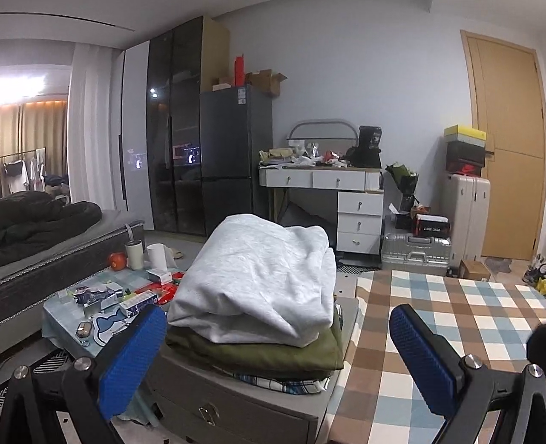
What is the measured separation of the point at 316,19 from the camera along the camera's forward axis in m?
1.893

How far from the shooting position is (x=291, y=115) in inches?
87.55

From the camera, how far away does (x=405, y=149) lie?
75.82 inches

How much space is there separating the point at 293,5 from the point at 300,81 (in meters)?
0.877

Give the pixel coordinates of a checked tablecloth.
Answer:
(447, 325)

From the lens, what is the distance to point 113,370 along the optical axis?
0.194 feet

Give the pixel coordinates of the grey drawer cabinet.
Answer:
[234,415]

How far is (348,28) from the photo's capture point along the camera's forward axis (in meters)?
1.826

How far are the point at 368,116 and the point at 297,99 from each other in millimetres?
637

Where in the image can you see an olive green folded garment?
(256, 353)

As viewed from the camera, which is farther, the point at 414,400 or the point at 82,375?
the point at 414,400

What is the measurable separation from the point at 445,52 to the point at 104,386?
2.659 metres

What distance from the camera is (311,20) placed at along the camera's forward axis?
1912mm

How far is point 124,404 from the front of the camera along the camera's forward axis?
59 mm

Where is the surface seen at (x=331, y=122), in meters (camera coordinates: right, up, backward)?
(0.494, 0.843, -2.083)

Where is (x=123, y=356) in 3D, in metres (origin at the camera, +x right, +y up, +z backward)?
(-0.048, -0.043, -0.066)

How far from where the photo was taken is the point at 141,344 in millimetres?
78

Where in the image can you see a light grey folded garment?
(260, 278)

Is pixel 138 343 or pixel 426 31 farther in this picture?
pixel 426 31

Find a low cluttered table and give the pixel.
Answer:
(64, 308)

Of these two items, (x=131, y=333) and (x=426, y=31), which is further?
(x=426, y=31)

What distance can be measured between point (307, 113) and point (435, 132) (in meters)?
1.125
